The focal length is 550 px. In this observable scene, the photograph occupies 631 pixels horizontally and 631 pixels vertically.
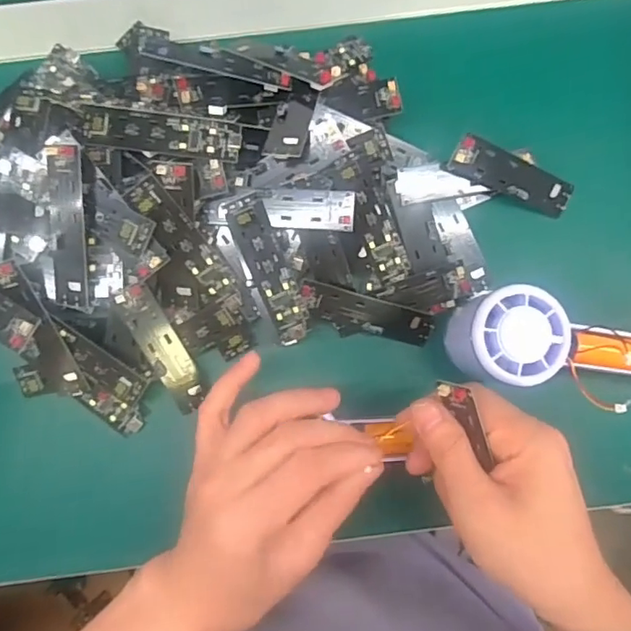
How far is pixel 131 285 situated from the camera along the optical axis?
32.9cm

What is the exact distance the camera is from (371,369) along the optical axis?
0.378m

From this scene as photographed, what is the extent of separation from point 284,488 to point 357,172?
0.634ft

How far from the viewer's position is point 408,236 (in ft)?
1.172

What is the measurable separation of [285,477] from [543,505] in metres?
0.127

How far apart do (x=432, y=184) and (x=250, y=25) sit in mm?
234

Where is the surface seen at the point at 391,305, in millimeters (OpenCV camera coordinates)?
(49, -7, 354)

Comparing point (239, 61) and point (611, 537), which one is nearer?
point (239, 61)

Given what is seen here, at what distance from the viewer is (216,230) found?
34.6cm

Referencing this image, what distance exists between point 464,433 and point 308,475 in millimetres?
87

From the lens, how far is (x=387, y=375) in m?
0.377

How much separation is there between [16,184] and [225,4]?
0.247 meters

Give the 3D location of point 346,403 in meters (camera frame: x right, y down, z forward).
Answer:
(0.021, 0.061, 0.380)

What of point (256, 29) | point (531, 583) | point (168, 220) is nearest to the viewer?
point (531, 583)

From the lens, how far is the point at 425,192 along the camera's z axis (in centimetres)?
35.2

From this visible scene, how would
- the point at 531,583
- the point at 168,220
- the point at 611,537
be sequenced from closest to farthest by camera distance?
the point at 531,583 < the point at 168,220 < the point at 611,537

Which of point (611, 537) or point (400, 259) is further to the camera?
point (611, 537)

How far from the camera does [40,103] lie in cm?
33.0

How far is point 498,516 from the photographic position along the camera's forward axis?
0.268 metres

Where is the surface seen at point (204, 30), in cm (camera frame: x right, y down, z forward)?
(-9.1, -23.3, 45.0)

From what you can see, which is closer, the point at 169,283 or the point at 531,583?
the point at 531,583

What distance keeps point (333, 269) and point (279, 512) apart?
158 mm

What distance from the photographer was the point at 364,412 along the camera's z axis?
1.242ft
